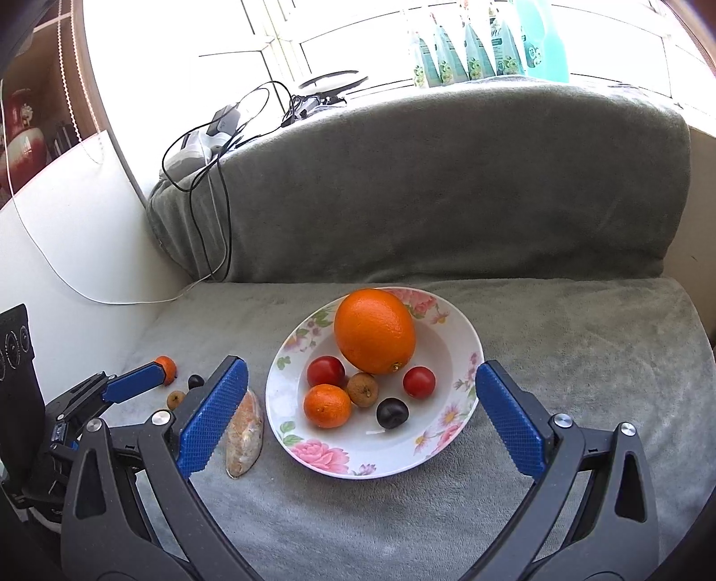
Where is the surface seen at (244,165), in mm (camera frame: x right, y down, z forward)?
(-139, -142, 293)

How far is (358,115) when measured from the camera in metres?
0.23

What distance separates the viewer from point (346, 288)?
334mm

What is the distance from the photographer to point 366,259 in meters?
0.34

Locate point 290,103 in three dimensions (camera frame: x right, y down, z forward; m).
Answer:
(-0.147, -0.382, 0.489)

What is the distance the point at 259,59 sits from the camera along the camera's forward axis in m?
0.72

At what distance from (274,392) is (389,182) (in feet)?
0.74

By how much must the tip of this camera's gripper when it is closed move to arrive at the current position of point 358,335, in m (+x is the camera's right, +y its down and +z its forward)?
(-0.002, 0.003, 0.072)

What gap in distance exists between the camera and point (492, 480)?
133mm

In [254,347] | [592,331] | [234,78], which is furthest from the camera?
[234,78]

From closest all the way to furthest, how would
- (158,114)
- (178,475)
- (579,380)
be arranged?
(178,475), (579,380), (158,114)

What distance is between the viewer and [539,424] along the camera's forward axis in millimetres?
61

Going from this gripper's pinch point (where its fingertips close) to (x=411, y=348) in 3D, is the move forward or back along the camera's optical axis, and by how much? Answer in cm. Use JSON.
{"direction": "forward", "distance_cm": 7.4}

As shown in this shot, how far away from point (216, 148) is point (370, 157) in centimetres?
29.0

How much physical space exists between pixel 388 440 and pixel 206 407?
0.468 feet

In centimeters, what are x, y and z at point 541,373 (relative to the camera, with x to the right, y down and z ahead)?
(14.6, 7.3, 17.8)

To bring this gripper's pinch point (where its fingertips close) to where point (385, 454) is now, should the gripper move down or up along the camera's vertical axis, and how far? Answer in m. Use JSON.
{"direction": "down", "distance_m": 0.078}

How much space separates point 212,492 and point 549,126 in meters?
0.44

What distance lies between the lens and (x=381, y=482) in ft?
0.52

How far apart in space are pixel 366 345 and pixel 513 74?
59.4 cm

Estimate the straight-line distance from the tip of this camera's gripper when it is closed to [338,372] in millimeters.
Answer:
101

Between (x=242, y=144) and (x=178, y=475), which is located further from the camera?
(x=242, y=144)

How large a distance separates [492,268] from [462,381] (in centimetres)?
15.1

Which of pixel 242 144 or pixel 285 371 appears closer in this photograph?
pixel 285 371

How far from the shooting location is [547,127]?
17.0 centimetres

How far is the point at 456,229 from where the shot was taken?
274 mm

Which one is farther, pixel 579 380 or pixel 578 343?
pixel 578 343
